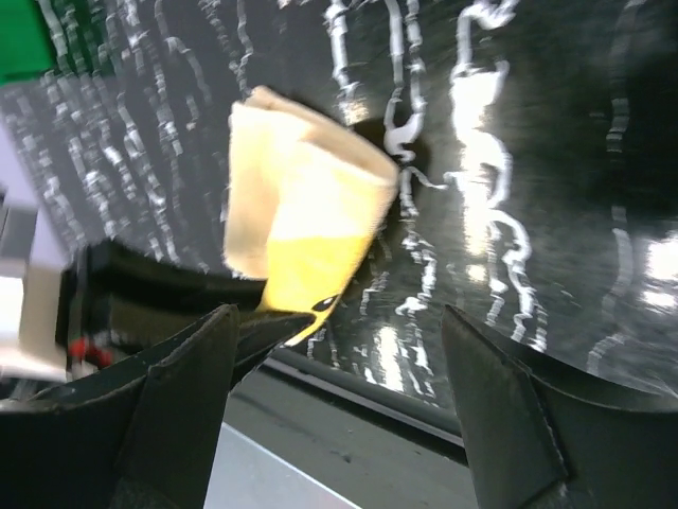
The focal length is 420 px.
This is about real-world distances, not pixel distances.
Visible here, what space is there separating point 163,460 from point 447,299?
0.183 metres

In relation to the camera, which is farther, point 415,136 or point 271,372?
point 271,372

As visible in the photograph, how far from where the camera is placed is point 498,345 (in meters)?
0.102

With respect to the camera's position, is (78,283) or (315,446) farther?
(315,446)

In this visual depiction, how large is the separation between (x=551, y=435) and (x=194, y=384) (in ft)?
0.264

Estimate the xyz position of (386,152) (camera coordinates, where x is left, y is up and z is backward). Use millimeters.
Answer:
(-23, 58, -225)

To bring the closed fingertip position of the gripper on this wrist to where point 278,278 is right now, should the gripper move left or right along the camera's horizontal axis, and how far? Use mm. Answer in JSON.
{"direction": "left", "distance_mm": 35}

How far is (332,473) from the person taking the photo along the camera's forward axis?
403 mm

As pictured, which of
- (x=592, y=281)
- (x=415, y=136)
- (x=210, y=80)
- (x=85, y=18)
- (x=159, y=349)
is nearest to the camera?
(x=159, y=349)

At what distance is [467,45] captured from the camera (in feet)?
0.586

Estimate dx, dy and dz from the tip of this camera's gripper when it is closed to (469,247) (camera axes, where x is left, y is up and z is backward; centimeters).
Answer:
(-6.8, 2.5, -6.8)

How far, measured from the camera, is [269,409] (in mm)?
433

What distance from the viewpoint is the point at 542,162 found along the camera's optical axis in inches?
7.04

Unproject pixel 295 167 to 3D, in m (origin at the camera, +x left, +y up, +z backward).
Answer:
(0.025, 0.048, -0.218)

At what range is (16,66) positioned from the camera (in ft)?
1.316

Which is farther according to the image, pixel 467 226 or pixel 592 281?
pixel 467 226

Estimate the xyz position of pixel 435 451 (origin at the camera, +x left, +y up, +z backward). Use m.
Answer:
(-0.067, -0.139, -0.300)

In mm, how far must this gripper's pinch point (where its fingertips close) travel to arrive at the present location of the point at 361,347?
163

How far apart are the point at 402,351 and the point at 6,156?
693 millimetres

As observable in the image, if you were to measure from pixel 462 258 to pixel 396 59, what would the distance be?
106 mm

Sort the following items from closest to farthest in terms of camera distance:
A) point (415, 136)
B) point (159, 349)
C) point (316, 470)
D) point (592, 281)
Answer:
point (159, 349) < point (592, 281) < point (415, 136) < point (316, 470)

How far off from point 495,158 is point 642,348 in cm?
10.8

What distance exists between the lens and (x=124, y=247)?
21.8 cm

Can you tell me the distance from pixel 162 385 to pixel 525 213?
16.9cm

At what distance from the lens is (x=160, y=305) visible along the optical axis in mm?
229

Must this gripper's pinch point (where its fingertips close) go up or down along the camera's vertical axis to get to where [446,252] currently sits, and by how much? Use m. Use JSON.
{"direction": "up", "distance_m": 0.023}

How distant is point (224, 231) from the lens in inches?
14.01
